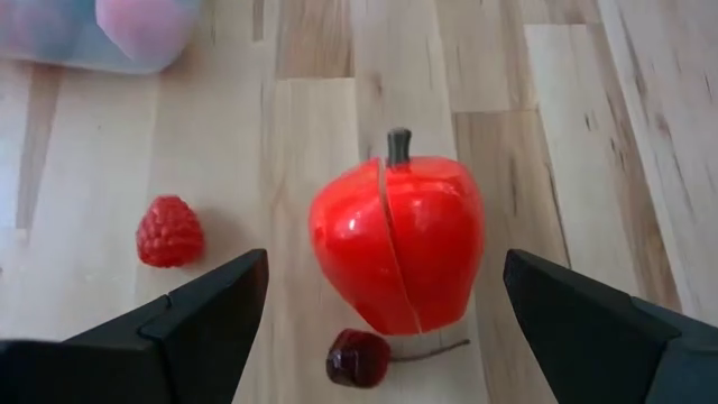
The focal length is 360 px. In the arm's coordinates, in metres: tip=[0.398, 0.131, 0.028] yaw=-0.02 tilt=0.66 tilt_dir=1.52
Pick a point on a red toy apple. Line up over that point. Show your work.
Red toy apple: pixel (399, 247)
Going straight down, the gripper lands at: (394, 268)
Offset right in the picture ≈ 0.001 m
Offset up in the picture ≈ 0.005 m
Picture right, in the arm's axes = (cos(yaw), sin(yaw)) = (cos(-0.02), sin(-0.02)) = (1.000, -0.020)
Picture up, in the arm's axes = (-sin(yaw), cos(yaw)) = (0.020, 1.000)
Move = offset right × picture right + offset up × picture up = 0.001 × (1.000, -0.020) + 0.005 × (0.020, 1.000) = (0.001, 0.005) m
New position = tip + move = (0.398, 0.131) + (0.001, 0.005) = (0.399, 0.136) m
Length of the move = √(0.001² + 0.005²) = 0.005 m
Lined up to begin with (within 0.02 m)? 0.005 < 0.02, so yes
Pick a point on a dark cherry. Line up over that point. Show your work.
Dark cherry: pixel (359, 358)
Going straight down, the gripper lands at: (394, 268)
Offset right in the picture ≈ -0.009 m
Offset up in the picture ≈ -0.027 m
Picture right, in the arm's axes = (cos(yaw), sin(yaw)) = (cos(-0.02), sin(-0.02)) = (1.000, -0.020)
Picture up, in the arm's axes = (-sin(yaw), cos(yaw)) = (0.020, 1.000)
Move = offset right × picture right + offset up × picture up = -0.009 × (1.000, -0.020) + (-0.027) × (0.020, 1.000) = (-0.010, -0.027) m
New position = tip + move = (0.398, 0.131) + (-0.010, -0.027) = (0.388, 0.104) m
Length of the move = √((-0.010)² + (-0.027)²) = 0.029 m
Lined up to begin with (within 0.02 m)? 0.029 ≥ 0.02, so no
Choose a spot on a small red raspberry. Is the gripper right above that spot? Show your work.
Small red raspberry: pixel (169, 231)
Going straight down, the gripper lands at: (394, 268)
Offset right in the picture ≈ -0.078 m
Offset up in the picture ≈ 0.015 m
Picture right, in the arm's axes = (cos(yaw), sin(yaw)) = (cos(-0.02), sin(-0.02)) = (1.000, -0.020)
Picture up, in the arm's axes = (-sin(yaw), cos(yaw)) = (0.020, 1.000)
Move = offset right × picture right + offset up × picture up = -0.078 × (1.000, -0.020) + 0.015 × (0.020, 1.000) = (-0.078, 0.017) m
New position = tip + move = (0.398, 0.131) + (-0.078, 0.017) = (0.320, 0.148) m
Length of the move = √((-0.078)² + 0.017²) = 0.080 m
Lined up (within 0.02 m)? 0.080 ≥ 0.02, so no
